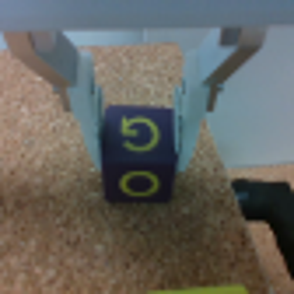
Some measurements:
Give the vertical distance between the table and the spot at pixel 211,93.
It's 2.5 inches up.
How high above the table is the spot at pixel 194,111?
It's 2.1 inches up.
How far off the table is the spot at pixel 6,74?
Its height is 0.0 inches.
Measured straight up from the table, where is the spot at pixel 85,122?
It's 1.8 inches up.
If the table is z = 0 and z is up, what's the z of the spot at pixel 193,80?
Its height is 2.7 inches.
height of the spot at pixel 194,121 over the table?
Its height is 1.8 inches.
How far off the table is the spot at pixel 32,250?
It's 0.0 inches up.
